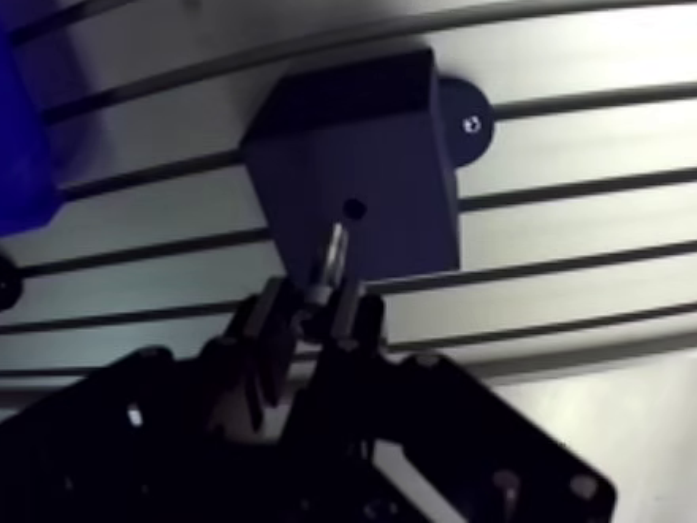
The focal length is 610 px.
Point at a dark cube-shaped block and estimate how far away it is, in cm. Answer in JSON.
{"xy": [344, 145], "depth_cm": 22.2}
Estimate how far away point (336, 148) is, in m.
0.223
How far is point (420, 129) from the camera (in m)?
0.218
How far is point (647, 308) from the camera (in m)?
0.363
